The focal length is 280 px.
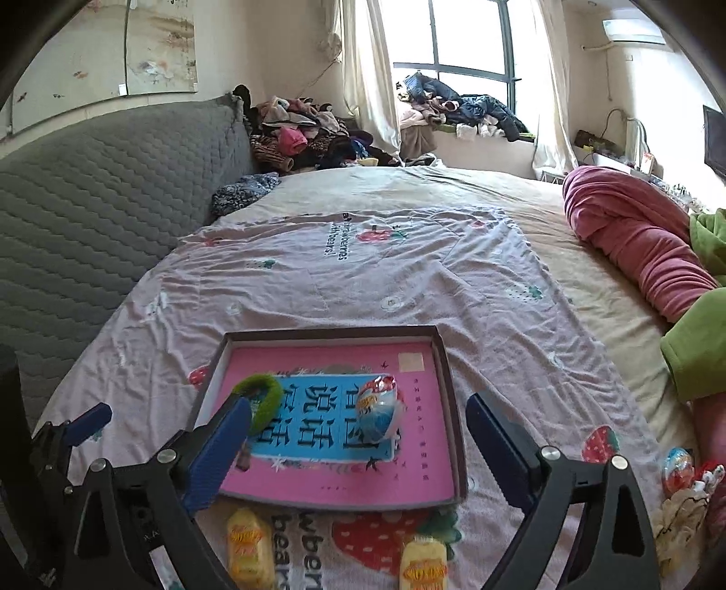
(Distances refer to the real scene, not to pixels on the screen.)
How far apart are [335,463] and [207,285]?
456mm

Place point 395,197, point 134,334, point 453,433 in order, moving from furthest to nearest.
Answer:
point 395,197
point 134,334
point 453,433

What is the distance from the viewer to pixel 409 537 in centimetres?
19.6

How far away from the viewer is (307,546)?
0.644 feet

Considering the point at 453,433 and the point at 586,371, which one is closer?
the point at 453,433

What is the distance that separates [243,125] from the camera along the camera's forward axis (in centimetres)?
121.8

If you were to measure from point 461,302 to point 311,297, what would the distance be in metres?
0.246

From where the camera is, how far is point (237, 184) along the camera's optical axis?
3.598 ft

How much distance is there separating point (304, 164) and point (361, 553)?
1763 millimetres

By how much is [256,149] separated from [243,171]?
23.4 cm

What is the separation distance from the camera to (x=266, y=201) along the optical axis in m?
1.013

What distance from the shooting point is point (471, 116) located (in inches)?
76.04

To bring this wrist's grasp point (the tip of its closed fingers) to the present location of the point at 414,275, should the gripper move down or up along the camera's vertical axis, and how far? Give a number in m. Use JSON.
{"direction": "up", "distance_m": 0.110}

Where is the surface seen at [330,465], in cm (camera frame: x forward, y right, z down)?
(26.1, -3.2, 15.5)

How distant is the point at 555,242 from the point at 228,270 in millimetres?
826

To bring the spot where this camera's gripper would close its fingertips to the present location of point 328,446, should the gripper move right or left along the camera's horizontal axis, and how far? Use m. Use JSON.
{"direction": "left", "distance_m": 0.036}

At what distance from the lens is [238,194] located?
0.982 meters

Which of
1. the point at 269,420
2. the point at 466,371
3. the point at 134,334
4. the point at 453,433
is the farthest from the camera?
the point at 134,334

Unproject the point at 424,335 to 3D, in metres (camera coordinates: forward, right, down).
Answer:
(0.370, 0.086, 0.024)

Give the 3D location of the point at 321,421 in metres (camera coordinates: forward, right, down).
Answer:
(0.301, -0.044, 0.119)

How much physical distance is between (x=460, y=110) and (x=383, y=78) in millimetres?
822

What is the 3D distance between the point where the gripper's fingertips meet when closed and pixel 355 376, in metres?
0.220

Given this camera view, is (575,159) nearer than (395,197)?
No

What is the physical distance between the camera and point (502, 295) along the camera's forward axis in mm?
436

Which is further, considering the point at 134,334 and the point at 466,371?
the point at 134,334

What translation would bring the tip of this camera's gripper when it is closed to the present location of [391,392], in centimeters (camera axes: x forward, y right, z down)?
(13.6, 2.9, 3.7)

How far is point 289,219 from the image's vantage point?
29.35 inches
